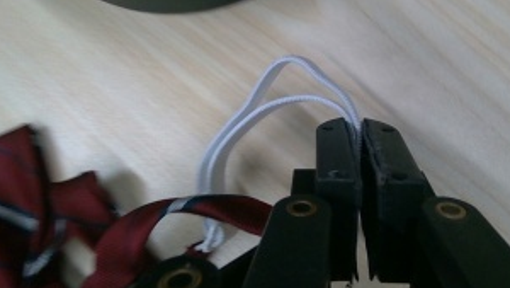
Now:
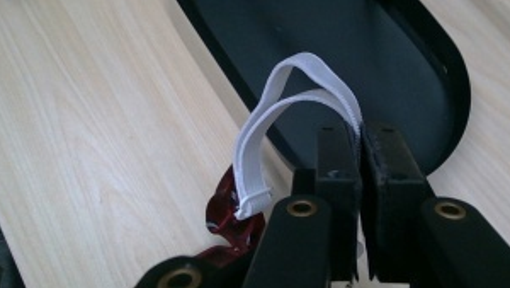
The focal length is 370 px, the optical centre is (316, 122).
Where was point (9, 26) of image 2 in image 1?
out of view
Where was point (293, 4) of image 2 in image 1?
out of view
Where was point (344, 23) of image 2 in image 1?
out of view
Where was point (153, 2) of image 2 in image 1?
out of view
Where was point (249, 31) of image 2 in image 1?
out of view
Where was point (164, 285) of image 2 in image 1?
on the gripper
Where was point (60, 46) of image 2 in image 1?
out of view
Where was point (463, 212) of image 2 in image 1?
on the gripper
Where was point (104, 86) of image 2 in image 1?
out of view
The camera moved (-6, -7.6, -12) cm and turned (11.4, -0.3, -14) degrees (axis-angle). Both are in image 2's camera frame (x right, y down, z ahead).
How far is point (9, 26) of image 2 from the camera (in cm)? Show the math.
In image 1: out of view, so can't triangulate
Depth by eye ≈ 30.7 cm
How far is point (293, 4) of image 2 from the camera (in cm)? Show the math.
In image 1: out of view, so can't triangulate
Depth by eye ≈ 31.6 cm
